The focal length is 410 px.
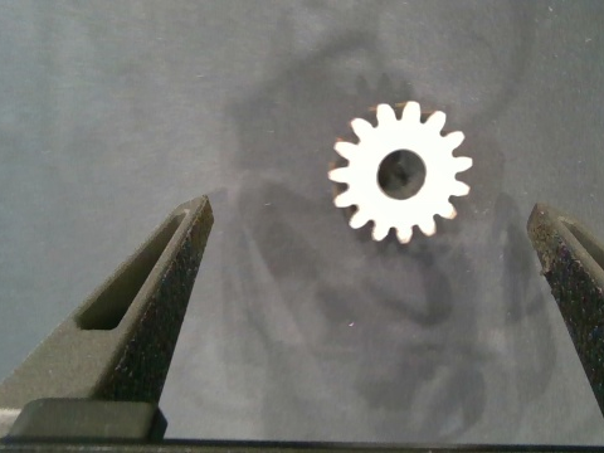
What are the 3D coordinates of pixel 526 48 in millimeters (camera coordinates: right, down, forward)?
(75, -60, 130)

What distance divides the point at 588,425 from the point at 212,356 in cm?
16.8

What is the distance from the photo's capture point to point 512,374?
0.165 metres

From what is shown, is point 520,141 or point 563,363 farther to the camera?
point 563,363

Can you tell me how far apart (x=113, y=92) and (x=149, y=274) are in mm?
75

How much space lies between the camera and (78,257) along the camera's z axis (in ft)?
0.515

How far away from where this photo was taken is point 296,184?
0.479 ft

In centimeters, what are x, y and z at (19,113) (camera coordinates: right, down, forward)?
(-9.4, -3.8, 14.4)

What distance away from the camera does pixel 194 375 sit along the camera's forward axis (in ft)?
0.559

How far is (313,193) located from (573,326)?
89 mm

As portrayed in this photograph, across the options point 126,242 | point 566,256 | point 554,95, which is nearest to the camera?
point 566,256

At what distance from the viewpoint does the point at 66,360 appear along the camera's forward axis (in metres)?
0.073

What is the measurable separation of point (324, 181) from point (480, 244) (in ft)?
0.209

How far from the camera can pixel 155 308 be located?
0.089 metres

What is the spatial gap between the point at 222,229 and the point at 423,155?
0.254ft

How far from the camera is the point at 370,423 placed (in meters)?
0.174

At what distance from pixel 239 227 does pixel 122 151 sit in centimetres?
4.7

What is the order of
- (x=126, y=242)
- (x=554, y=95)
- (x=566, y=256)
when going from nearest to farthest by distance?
1. (x=566, y=256)
2. (x=554, y=95)
3. (x=126, y=242)

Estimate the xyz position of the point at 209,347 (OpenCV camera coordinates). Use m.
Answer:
(-0.037, 0.049, 0.166)

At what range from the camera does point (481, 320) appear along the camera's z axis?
158 mm

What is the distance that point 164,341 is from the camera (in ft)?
0.311

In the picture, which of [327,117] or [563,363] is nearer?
[327,117]
